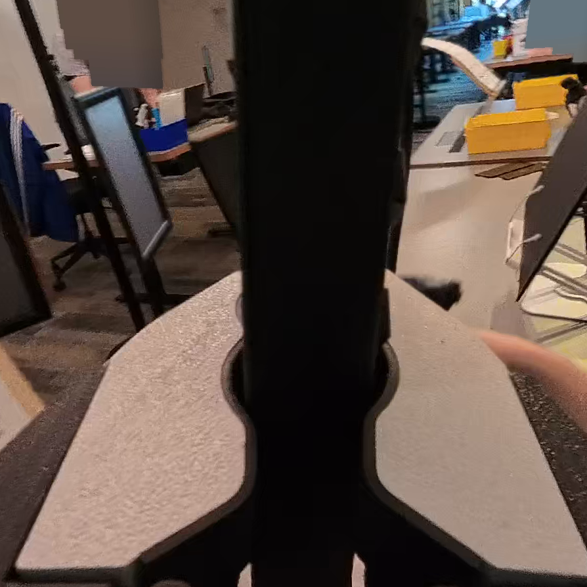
Is the long black hub at [325, 22] less than 30 millimeters away from where the picture was taken? no
Who's closer to the camera, the grey table at [454, 226] or point [225, 453]? point [225, 453]
What's the depth of point [534, 104] in this frame in mm? Roughly is fine. Number only. 2514
Point [461, 193] — depth in mm? Roughly is fine. Number only. 1636
Distance of point [34, 578] relative to the grey table at [454, 226] in mm? Roughly is fine. Number only. 1427
I'd like the distance from the camera to point [339, 571]. Report lengths in mm. Roughly is fine. Number only. 102
Tell me the distance from the camera to point [281, 277]. Report lengths in mm. Roughly is fine. Number only. 74
